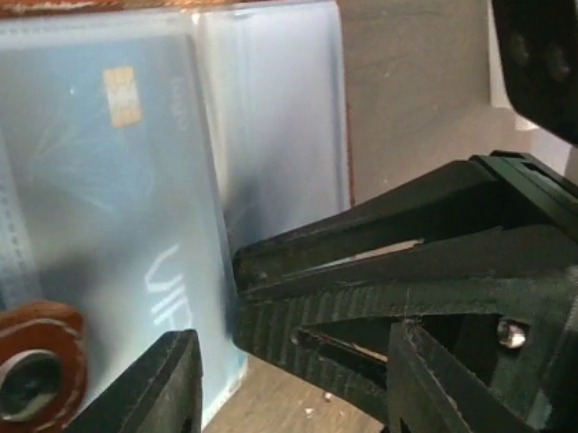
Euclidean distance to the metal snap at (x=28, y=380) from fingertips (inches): 1.7
